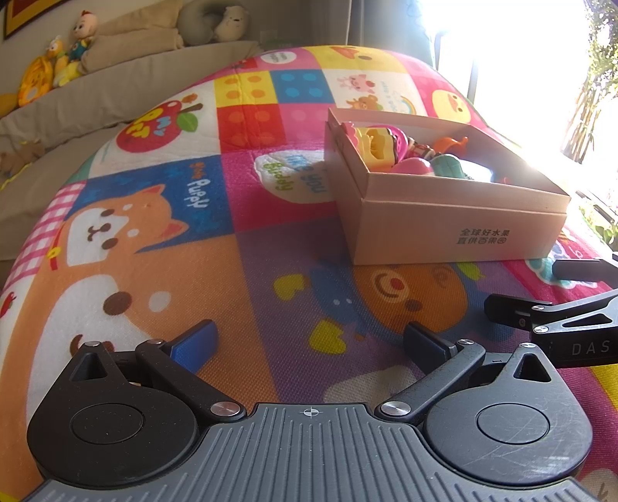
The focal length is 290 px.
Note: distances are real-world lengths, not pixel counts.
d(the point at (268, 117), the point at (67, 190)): 32.0 cm
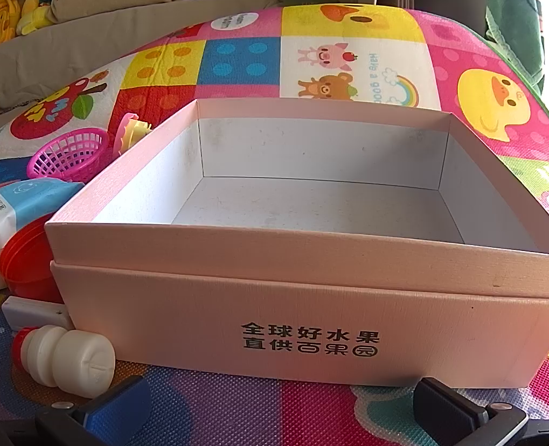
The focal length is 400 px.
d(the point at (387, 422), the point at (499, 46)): 149.9 cm
